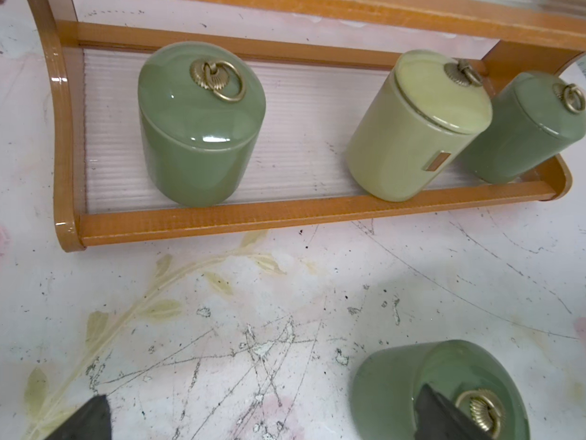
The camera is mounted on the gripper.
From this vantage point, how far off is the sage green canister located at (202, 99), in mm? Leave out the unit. 172
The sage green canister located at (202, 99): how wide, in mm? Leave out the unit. 68
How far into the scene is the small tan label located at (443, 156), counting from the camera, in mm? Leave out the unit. 234
